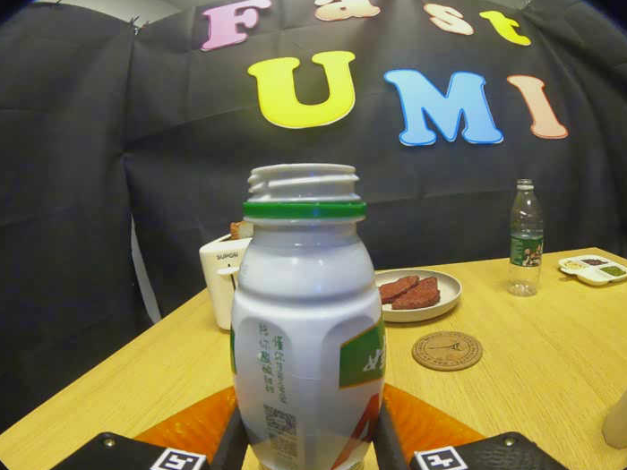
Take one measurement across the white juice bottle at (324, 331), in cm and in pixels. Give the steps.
Physical size ≈ 4.9 cm
Edge pixels: (231, 339), (384, 326)
Apparent size = sqrt((384 - 231)^2 + (339 - 326)^2) = 154 px
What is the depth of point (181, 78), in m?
0.647
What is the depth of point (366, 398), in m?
0.093
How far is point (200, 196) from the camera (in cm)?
73.3
